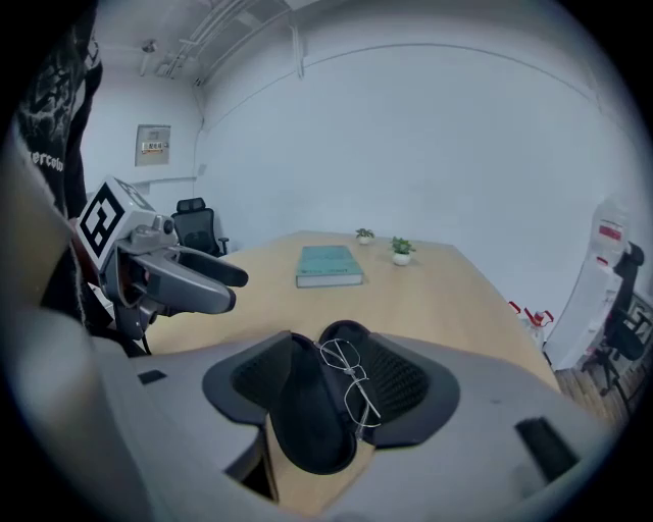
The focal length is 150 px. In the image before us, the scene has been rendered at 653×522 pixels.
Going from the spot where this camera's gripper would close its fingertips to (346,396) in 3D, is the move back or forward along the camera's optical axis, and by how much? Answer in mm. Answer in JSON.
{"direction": "forward", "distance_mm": 29}

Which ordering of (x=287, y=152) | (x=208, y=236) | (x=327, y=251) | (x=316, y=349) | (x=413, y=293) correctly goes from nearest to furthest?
(x=316, y=349) < (x=413, y=293) < (x=327, y=251) < (x=287, y=152) < (x=208, y=236)

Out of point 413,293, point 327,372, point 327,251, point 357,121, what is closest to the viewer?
point 327,372

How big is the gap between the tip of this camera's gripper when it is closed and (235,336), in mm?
216

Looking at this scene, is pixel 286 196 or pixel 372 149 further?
pixel 286 196

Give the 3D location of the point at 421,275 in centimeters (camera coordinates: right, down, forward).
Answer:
(29.8, 5.8, 42.5)

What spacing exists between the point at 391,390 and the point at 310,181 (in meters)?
1.199

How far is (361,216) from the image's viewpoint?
98.8 cm

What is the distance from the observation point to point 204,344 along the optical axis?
20.5 cm

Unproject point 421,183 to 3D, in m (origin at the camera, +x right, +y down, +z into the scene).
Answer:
(0.568, -0.437, 0.762)

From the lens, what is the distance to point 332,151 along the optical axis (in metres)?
0.932

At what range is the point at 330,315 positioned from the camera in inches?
11.41

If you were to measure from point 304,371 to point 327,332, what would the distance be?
6.6 cm

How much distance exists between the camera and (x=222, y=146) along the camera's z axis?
1394 mm

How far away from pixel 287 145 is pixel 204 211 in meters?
1.388

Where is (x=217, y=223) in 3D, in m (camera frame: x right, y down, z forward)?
(-1.465, -0.454, 1.810)

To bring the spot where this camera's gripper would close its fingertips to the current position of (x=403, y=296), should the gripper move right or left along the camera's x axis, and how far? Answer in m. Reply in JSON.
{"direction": "right", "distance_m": 0.194}

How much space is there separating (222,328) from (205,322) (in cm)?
5.2

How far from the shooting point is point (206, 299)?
0.102 metres

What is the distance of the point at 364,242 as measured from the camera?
2.394 ft

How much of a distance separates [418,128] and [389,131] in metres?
0.180

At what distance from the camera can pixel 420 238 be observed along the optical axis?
857mm

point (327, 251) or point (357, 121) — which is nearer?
point (327, 251)

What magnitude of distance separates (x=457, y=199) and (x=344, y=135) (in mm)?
818

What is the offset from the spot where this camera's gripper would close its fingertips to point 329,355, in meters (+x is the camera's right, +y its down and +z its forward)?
(0.012, 0.084, 0.085)

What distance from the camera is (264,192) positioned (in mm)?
1294

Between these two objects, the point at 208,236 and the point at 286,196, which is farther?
the point at 208,236
